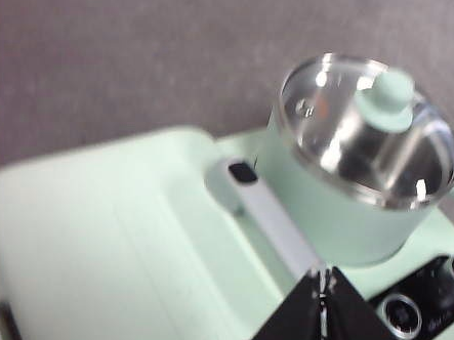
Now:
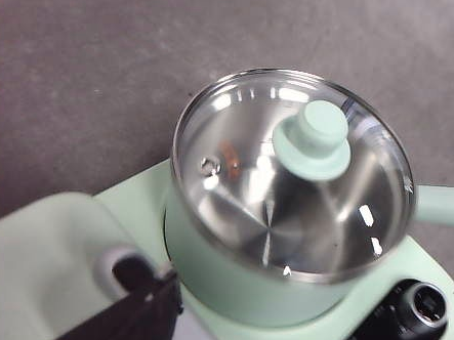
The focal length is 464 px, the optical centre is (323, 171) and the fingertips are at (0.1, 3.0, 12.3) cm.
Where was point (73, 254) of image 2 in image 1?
[192, 164]
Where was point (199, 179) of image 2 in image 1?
[296, 118]
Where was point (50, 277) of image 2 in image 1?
[174, 178]
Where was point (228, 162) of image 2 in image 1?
[318, 113]
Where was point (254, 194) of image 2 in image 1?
[335, 137]
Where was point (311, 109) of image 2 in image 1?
[387, 74]
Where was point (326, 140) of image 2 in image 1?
[397, 97]
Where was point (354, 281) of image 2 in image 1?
[405, 225]
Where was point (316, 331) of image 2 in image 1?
[369, 273]
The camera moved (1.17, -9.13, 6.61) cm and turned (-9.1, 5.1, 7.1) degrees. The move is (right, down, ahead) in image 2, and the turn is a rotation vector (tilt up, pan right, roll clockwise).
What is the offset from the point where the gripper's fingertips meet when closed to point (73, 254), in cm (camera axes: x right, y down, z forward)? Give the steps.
Match in image 1: (192, 164)
Lens distortion: small
Corrected for the turn = (192, 164) rotated by (9.1, -5.1, -7.1) degrees = (140, 108)
Parallax in y = 108 - 254 = -146 px
Pixels from centre = 108 - 171 = -63 px
Depth = (focal length * move down - pixels from centre * move ahead) / parallax = (464 * (-9.13) - (-63) * 6.61) / (-146) = (-4236.32 - (-416.43)) / (-146) = -3819.89 / (-146) = 26.2 cm
Right of the camera = (x - centre x) * depth / focal length = (73 - 323) * 26.2 / 464 = -14.1 cm
Down from the camera = (y - centre y) * depth / focal length = (254 - 171) * 26.2 / 464 = 4.7 cm
Offset = (right, down, depth) - fingertips = (-14.1, 4.7, 26.2) - (0.1, 3.0, 12.3) = (-14.2, 1.7, 13.9) cm
Between the fingers? no
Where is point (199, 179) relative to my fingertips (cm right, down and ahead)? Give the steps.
Match in image 1: (296, 118)
Lens distortion: small
Corrected for the turn = (296, 118) rotated by (9.1, -5.1, -7.1) degrees = (241, 47)
Parallax in y = 47 - 179 = -132 px
Pixels from centre = 47 - 171 = -124 px
Depth = (focal length * move down - pixels from centre * move ahead) / parallax = (464 * (-9.13) - (-124) * 6.61) / (-132) = (-4236.32 - (-819.64)) / (-132) = -3416.68 / (-132) = 25.9 cm
Right of the camera = (x - centre x) * depth / focal length = (199 - 323) * 25.9 / 464 = -6.9 cm
Down from the camera = (y - centre y) * depth / focal length = (179 - 171) * 25.9 / 464 = 0.4 cm
Offset = (right, down, depth) - fingertips = (-6.9, 0.4, 25.9) - (0.1, 3.0, 12.3) = (-7.0, -2.6, 13.6) cm
Between the fingers? no
